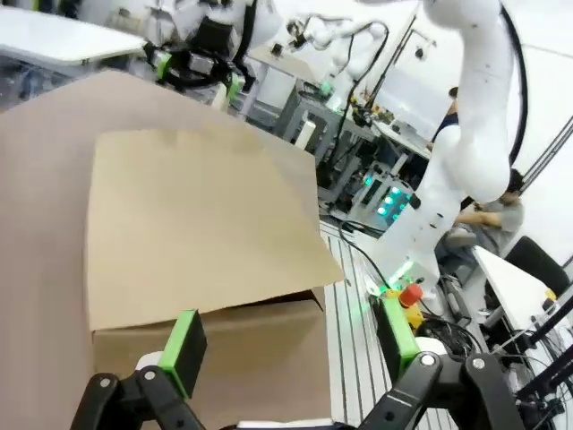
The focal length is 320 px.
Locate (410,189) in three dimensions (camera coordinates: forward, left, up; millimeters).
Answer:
(2404, -965, 238)

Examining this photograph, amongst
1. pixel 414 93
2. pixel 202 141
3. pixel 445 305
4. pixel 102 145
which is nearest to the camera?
pixel 102 145

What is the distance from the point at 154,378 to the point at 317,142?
86.40 inches

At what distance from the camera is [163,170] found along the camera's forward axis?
303mm

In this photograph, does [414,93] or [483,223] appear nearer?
[483,223]

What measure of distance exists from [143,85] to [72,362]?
702mm

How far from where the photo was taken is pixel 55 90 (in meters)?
0.503

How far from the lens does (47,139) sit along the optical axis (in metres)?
0.386

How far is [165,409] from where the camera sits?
0.264 ft

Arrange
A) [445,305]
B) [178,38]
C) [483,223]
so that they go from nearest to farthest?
[178,38] → [445,305] → [483,223]

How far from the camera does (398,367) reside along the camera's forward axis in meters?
0.101

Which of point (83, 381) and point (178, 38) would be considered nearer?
point (83, 381)

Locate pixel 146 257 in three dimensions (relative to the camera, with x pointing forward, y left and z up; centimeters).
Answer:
(22.2, 10.3, -2.8)

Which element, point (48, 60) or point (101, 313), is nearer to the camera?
point (101, 313)

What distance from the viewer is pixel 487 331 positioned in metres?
1.044

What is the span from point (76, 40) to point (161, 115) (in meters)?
0.603

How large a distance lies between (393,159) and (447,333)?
75.27 inches

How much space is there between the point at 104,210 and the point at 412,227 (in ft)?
2.007

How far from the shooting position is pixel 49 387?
0.176 meters

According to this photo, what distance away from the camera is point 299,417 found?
0.859ft

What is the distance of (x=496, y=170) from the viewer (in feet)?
1.679

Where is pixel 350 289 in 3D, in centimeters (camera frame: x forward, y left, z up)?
(67.5, -13.6, -15.0)

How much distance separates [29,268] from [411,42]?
297.2 centimetres
